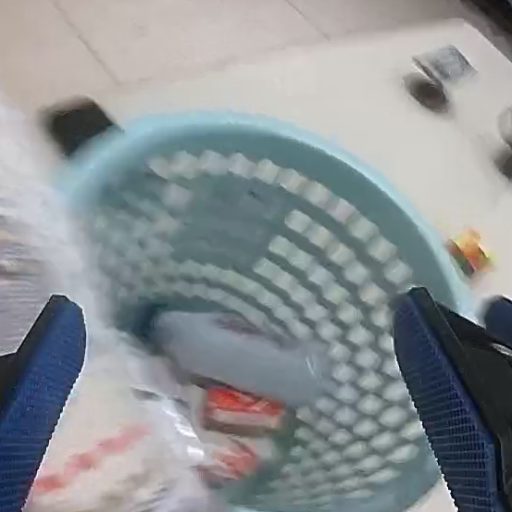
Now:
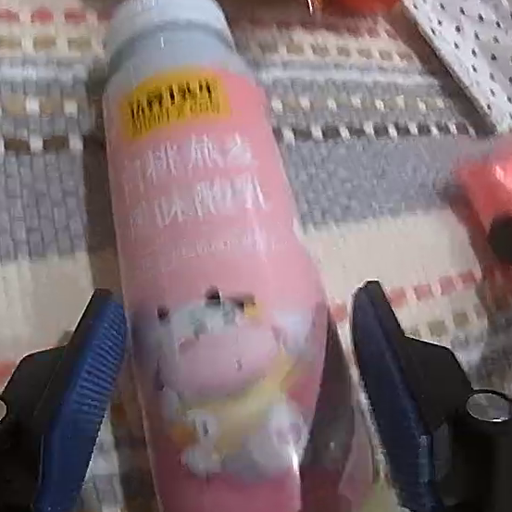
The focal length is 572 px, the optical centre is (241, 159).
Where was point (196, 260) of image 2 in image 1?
out of view
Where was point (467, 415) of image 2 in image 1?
on the gripper
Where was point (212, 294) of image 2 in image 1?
out of view
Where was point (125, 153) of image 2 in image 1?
out of view
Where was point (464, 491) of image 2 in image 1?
on the gripper
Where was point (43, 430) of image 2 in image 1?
on the gripper
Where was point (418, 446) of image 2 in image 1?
on the gripper
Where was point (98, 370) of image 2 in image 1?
on the gripper
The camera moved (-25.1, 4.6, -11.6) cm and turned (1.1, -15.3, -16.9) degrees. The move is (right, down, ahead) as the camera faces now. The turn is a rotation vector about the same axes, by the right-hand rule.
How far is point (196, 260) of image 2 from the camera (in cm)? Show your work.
In image 1: out of view, so can't triangulate
Depth by eye ≈ 11.8 cm
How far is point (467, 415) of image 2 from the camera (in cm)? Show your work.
In image 1: it moves with the camera, so can't triangulate
Depth by eye ≈ 7.4 cm
